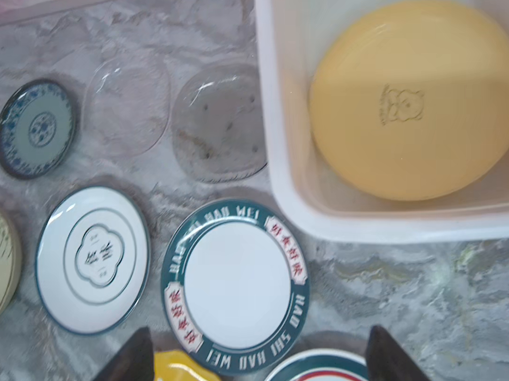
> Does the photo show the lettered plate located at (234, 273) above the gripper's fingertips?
Yes
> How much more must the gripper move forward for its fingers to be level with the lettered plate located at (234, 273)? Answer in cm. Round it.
Around 22cm
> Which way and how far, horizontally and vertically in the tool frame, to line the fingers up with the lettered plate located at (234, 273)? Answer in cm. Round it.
Left: 3cm and down: 19cm
